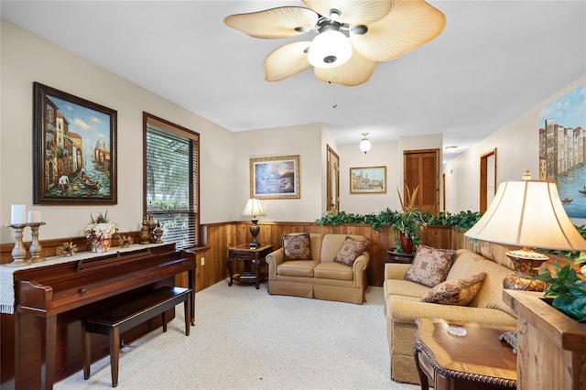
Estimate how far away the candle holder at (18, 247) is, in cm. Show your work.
Edge pixels: (17, 223), (19, 266)
True span ≈ 29.0 cm
Span in pixels = √((19 − 17)² + (266 − 223)²) = 43 px
Focal length ≈ 260 px
Depth = focal length × true span ÷ span in pixels = 260 × 29.0 ÷ 43 = 175.3 cm
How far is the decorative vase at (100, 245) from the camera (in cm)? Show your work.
Edge pixels: (91, 245), (111, 245)
True span ≈ 17.4 cm
Span in pixels = 111 − 91 = 20 px
Depth = focal length × true span ÷ span in pixels = 260 × 17.4 ÷ 20 = 226.2 cm
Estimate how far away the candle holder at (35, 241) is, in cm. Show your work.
Edge pixels: (36, 221), (39, 261)
True span ≈ 29.2 cm
Span in pixels = √((39 − 36)² + (261 − 221)²) = 40 px
Depth = focal length × true span ÷ span in pixels = 260 × 29.2 ÷ 40 = 189.8 cm
